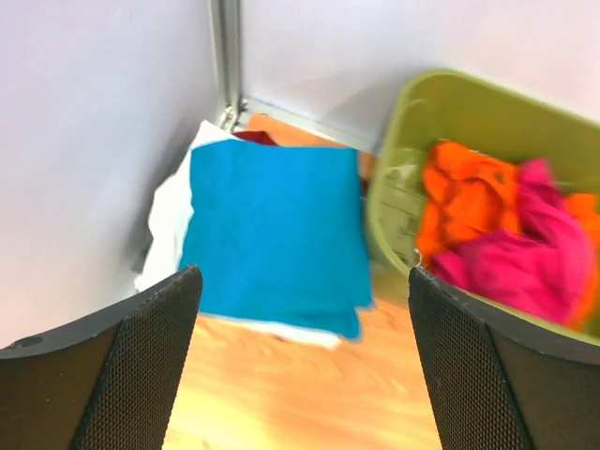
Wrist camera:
Between the spot at x=507, y=240 and the spot at x=477, y=403, what's closest to the camera? spot at x=477, y=403
which is deeper the spot at x=143, y=34 or the spot at x=292, y=74 spot at x=292, y=74
For the spot at x=152, y=312 and the spot at x=506, y=302, which is farther from the camera? spot at x=506, y=302
what is distance of the spot at x=70, y=342 to the camera
Measure in millimetres. 73
Say how far the spot at x=477, y=403 is from the spot at x=143, y=34. Measure in millimetres. 365
